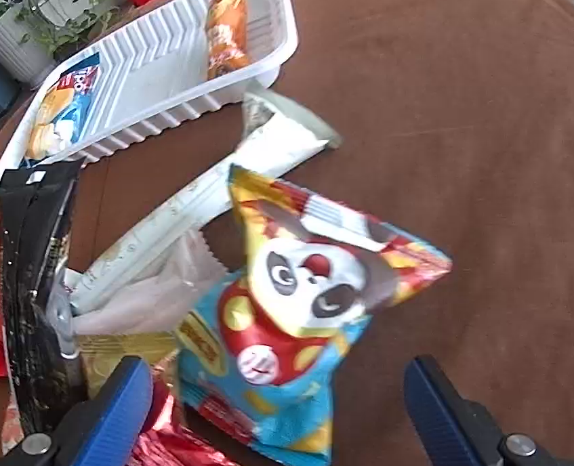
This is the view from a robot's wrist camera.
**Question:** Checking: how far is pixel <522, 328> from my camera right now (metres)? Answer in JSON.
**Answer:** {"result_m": 0.119}

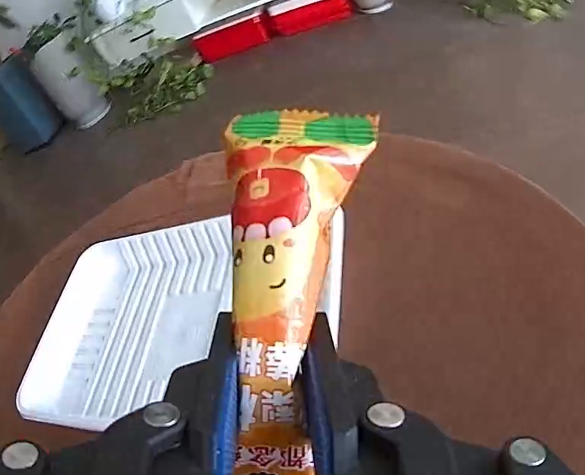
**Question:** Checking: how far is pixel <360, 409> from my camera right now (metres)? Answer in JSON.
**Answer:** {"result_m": 0.078}

